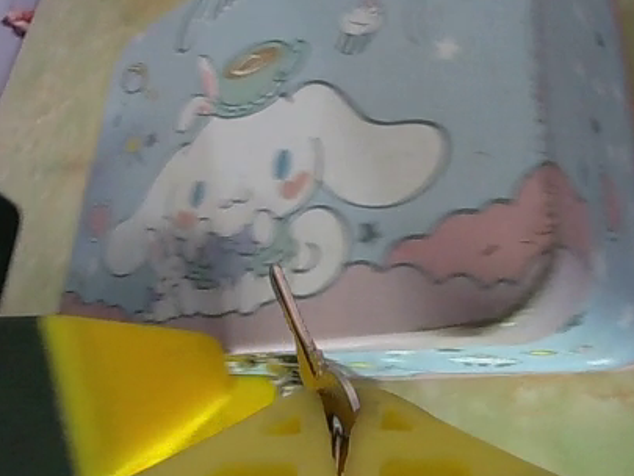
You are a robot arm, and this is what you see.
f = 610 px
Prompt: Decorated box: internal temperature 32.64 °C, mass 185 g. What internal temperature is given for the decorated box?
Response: 32.64 °C

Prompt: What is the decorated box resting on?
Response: A pale mottled surface.

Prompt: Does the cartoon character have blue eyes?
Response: Yes, its eyes are blue.

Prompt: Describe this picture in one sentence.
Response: Yellow gripper parts reach towards a pastel blue and pink box decorated with a white, long-eared cartoon character, resting on a pale mottled surface.

Prompt: Which is nearer in depth, the point at <459, 385> or the tin at <371, 155>? Tell me briefly.
Response: The tin at <371, 155>, it seems.

Prompt: Which is farther out, the point at <470, 415> or the point at <331, 310>? Answer in a sentence.
Response: The more distant is the point at <470, 415>.

Prompt: I need the actual distance from the point at <130, 135> to the tin at <371, 155>, not the on-screen one. Give it in cm. Tell me briefly.
Response: Roughly 11.4 cm in a straight line.

